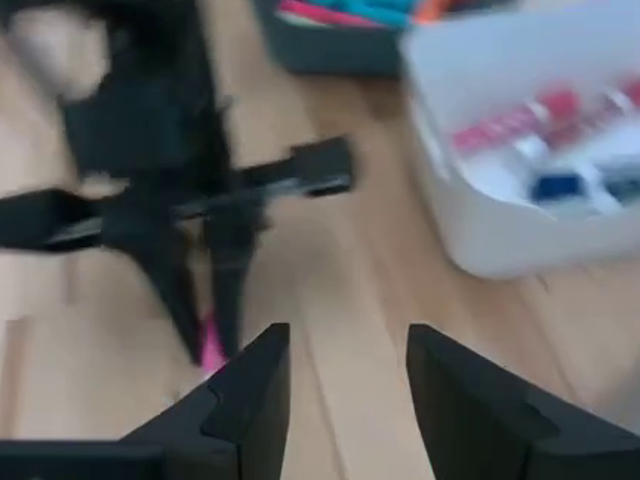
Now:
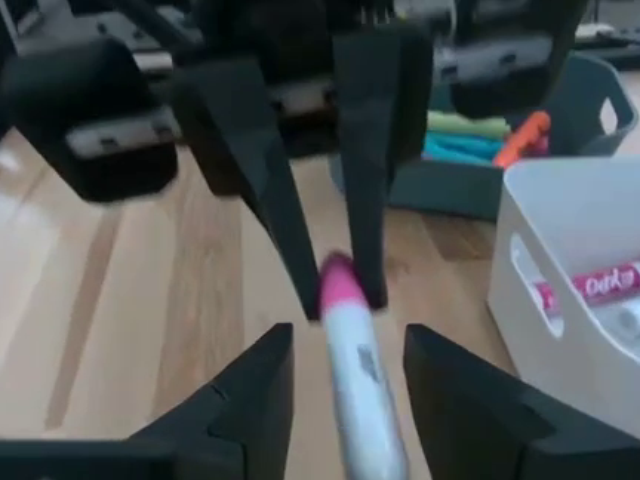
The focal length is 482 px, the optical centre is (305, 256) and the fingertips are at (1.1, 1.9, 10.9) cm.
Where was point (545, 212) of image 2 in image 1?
[449, 71]
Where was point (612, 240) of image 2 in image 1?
[511, 85]
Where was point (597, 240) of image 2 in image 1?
[498, 87]
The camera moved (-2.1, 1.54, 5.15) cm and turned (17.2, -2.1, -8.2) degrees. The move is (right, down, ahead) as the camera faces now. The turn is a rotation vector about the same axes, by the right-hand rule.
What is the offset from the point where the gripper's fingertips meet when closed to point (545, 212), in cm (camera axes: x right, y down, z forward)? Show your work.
Same point in image 1: (449, 71)
Lens distortion: small
With the camera's turn undone = (449, 71) rotated by (-17.2, 2.1, 8.2) degrees = (473, 244)
Disparity in x = 473 - 545 = -72 px
Pixels from centre = 473 - 305 = 168 px
Depth = (focal length * move right - pixels from centre * move ahead) / disparity = (482 * (-2.1) - 168 * 5.15) / (-72) = (-1012.2 - 865.2) / (-72) = -1877.4 / (-72) = 26.1 cm
Right of the camera = (x - centre x) * depth / focal length = (545 - 305) * 26.1 / 482 = 13.0 cm
Down from the camera = (y - centre y) * depth / focal length = (212 - 256) * 26.1 / 482 = -2.4 cm
From the fingertips = (right, down, depth) - fingertips = (13.0, -2.4, 26.1) - (1.1, 1.9, 10.9) = (11.9, -4.3, 15.2) cm
Between the fingers? no
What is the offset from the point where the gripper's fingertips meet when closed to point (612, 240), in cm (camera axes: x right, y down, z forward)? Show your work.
Same point in image 1: (511, 85)
Lens distortion: small
With the camera's turn undone = (511, 85) rotated by (-17.2, 2.1, 8.2) degrees = (533, 265)
Disparity in x = 533 - 612 = -79 px
Pixels from centre = 533 - 305 = 228 px
Depth = (focal length * move right - pixels from centre * move ahead) / disparity = (482 * (-2.1) - 228 * 5.15) / (-79) = (-1012.2 - 1174.2) / (-79) = -2186.4 / (-79) = 27.7 cm
Right of the camera ~ 17.9 cm
Down from the camera ~ -0.9 cm
From the fingertips = (right, down, depth) - fingertips = (17.9, -0.9, 27.7) - (1.1, 1.9, 10.9) = (16.8, -2.8, 16.8) cm
Between the fingers? no
